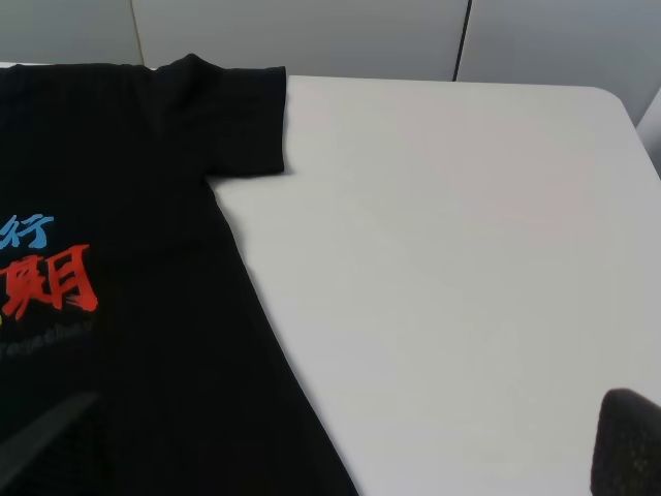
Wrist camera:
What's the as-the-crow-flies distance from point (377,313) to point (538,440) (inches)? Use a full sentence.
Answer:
Between point (377,313) and point (538,440), the distance is 5.3 in.
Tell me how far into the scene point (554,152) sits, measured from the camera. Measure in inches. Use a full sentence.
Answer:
Point (554,152) is at a depth of 23.2 in.
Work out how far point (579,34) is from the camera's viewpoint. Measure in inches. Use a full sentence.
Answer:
The z-distance from the camera to point (579,34) is 28.6 in.
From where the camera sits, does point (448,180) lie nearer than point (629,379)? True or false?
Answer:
False
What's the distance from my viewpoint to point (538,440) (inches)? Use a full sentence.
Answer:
The scene depth at point (538,440) is 15.4 in.
